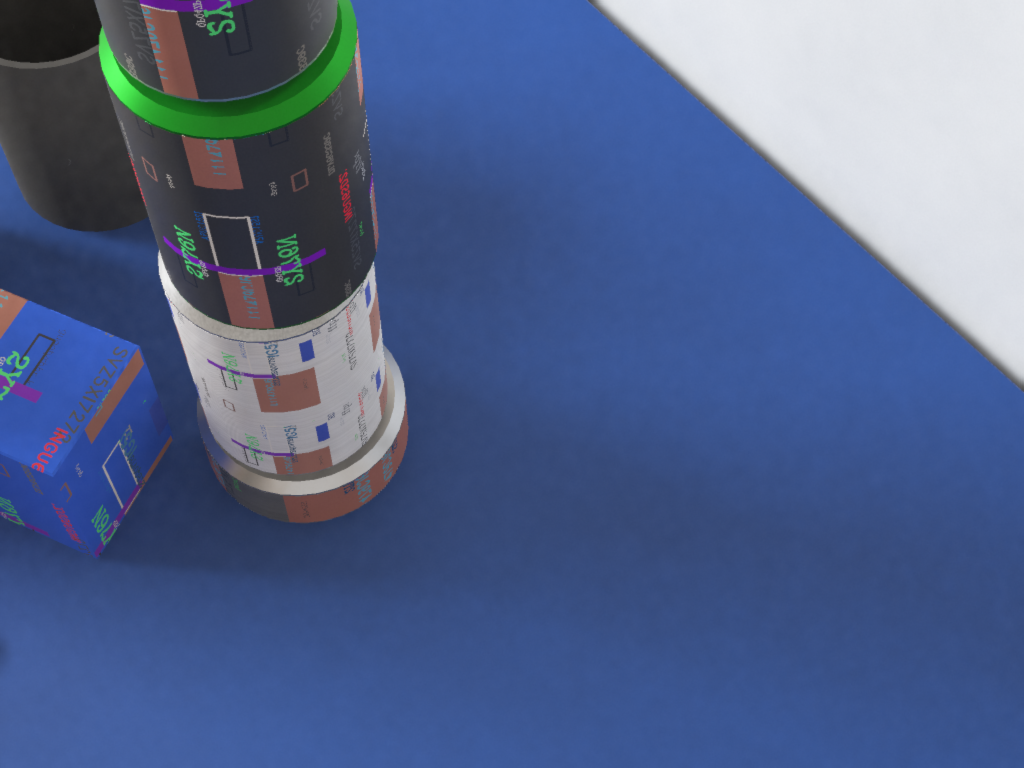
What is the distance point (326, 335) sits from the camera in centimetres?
54.8

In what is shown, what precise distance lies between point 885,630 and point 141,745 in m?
0.296

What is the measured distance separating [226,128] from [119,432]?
8.49 inches

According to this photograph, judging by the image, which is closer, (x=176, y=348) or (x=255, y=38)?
(x=255, y=38)

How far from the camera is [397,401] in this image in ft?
2.127

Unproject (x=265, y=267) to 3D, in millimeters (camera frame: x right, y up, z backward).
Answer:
(-77, 36, -498)

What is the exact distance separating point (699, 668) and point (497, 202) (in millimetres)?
239

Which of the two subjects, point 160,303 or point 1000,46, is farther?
point 160,303

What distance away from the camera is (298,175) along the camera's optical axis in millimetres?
465

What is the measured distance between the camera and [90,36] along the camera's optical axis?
0.727m

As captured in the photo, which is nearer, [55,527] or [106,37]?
[106,37]

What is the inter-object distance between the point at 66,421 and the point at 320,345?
11.2 cm

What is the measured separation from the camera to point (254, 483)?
63.1cm

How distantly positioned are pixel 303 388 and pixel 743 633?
0.674 feet

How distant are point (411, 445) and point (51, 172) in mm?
197

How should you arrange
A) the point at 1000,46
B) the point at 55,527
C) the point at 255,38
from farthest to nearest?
the point at 55,527, the point at 1000,46, the point at 255,38

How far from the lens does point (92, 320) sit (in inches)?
27.76

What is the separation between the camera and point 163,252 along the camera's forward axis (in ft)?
1.704

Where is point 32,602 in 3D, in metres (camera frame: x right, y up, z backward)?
(-0.192, -0.088, -0.640)

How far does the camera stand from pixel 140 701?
620mm

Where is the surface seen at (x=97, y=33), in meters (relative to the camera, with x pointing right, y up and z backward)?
(-0.189, 0.160, -0.725)

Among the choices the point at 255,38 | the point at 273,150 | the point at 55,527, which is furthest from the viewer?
the point at 55,527

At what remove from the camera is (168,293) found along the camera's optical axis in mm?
545
